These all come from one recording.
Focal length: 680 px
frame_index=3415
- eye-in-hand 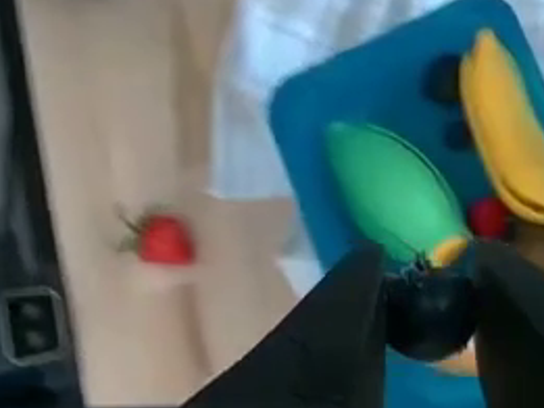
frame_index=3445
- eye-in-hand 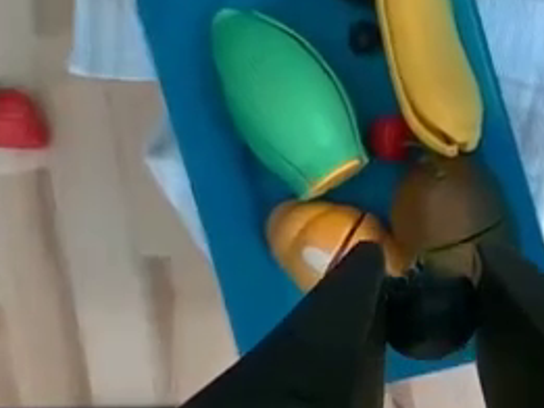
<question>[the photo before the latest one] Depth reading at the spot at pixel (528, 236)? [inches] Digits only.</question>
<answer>12.0</answer>
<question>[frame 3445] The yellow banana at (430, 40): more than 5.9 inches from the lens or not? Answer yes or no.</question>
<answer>yes</answer>
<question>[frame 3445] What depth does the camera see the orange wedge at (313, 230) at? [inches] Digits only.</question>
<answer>11.7</answer>
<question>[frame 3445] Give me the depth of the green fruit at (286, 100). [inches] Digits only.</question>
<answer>11.1</answer>
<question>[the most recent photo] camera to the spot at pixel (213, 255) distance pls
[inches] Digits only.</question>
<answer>10.8</answer>
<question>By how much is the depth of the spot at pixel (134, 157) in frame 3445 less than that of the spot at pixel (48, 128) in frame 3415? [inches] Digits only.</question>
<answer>4.7</answer>
